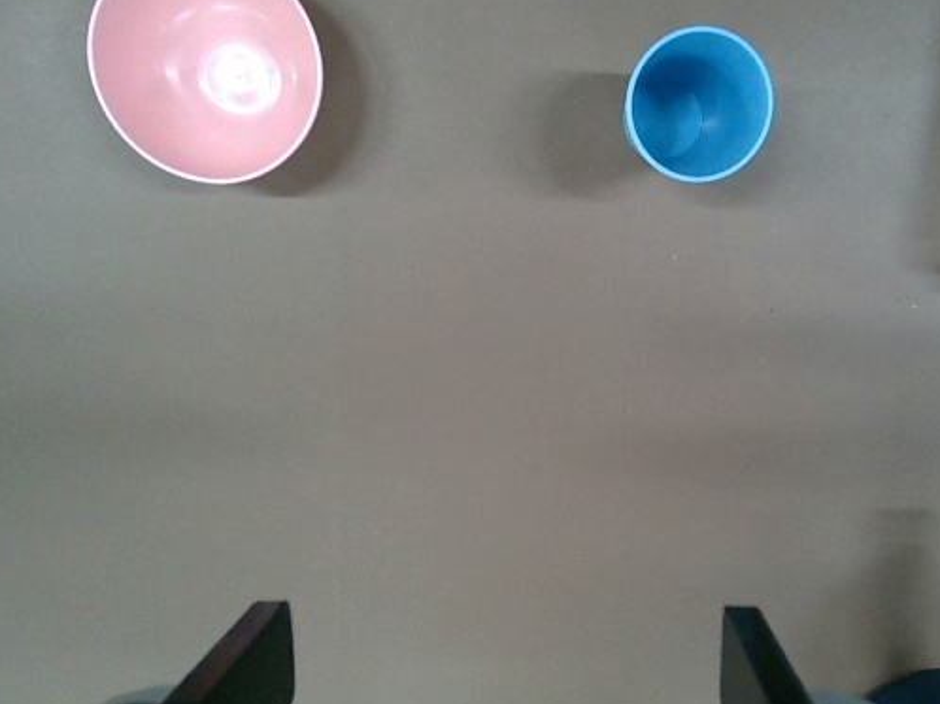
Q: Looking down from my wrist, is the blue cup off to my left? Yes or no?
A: no
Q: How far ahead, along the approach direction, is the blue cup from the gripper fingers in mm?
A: 351 millimeters
